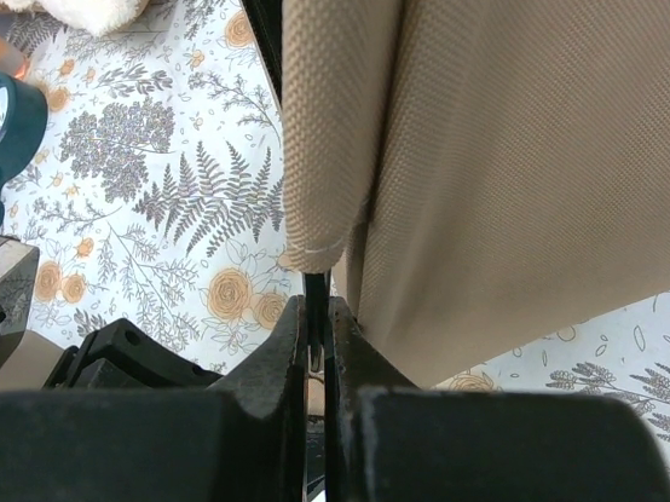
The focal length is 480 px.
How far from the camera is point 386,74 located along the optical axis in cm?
8.1

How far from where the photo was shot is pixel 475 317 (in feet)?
0.600

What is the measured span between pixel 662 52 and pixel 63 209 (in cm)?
49.2

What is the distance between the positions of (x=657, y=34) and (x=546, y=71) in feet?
0.077

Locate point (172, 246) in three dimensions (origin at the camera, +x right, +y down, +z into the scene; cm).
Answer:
(-13.7, -0.4, 39.3)

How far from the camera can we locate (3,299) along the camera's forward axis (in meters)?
0.144

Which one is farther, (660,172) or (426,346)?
(426,346)

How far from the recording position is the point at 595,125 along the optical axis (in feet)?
0.393

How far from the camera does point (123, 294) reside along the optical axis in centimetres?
40.4

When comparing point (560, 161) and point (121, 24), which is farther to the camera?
point (121, 24)

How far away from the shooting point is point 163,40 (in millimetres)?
454

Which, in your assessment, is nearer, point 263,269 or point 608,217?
point 608,217

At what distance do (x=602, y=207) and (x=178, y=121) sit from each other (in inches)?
14.62

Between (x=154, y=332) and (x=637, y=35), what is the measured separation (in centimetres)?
36.8

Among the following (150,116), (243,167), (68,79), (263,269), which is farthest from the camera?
(68,79)

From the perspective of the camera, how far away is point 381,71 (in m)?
0.079

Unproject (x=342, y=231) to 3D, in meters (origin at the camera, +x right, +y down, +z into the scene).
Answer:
(0.002, -0.004, 0.097)

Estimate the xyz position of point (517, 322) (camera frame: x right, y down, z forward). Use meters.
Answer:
(0.071, 0.028, 0.187)

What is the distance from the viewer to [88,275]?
16.76 inches

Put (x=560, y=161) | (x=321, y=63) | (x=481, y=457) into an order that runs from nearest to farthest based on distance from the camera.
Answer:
(x=481, y=457)
(x=321, y=63)
(x=560, y=161)

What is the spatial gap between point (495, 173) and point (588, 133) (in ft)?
0.080

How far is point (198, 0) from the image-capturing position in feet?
1.464

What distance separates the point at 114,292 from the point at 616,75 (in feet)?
1.321
